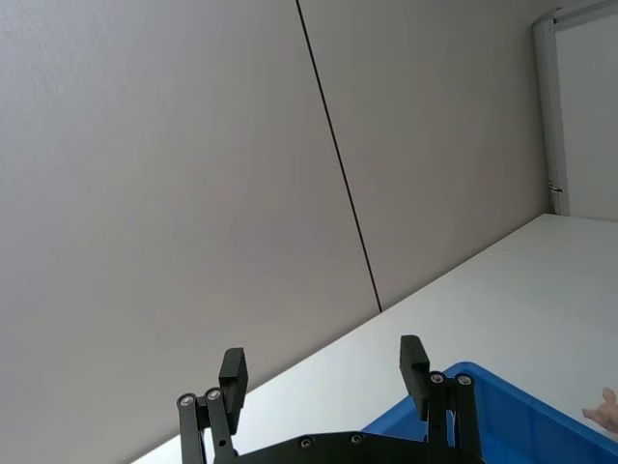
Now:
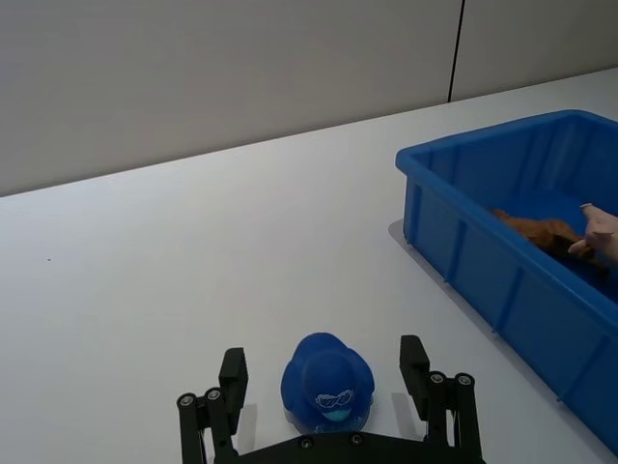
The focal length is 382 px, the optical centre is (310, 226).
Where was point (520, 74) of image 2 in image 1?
[435, 264]
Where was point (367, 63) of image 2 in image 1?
[295, 310]
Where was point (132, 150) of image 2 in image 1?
out of view
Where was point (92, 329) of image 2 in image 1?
out of view
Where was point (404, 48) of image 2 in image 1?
[324, 287]
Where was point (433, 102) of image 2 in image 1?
[366, 315]
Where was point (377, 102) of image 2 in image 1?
[314, 335]
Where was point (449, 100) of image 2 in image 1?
[381, 309]
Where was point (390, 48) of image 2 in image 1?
[312, 292]
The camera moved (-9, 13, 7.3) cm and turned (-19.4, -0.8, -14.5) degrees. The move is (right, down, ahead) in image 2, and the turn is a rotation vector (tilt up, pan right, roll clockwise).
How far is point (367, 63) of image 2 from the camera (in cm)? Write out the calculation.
Match in image 1: (295, 310)
Lens distortion: small
Without the rotation = (295, 310) rotated by (19.4, 0.8, 14.5) degrees = (297, 175)
Shift in y = 175 − 63 = 112 px
Pixels from centre = 175 − 226 = -51 px
Depth = (focal length × move down − pixels from centre × move ahead) ÷ shift = (382 × 13 − (-51) × 7.3) ÷ 112 = (4966 − (-372.3)) ÷ 112 = 5338.3 ÷ 112 = 47.7 cm
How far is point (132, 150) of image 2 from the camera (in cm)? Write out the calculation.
Match in image 1: out of view, so can't triangulate
Depth ≈ 42.0 cm
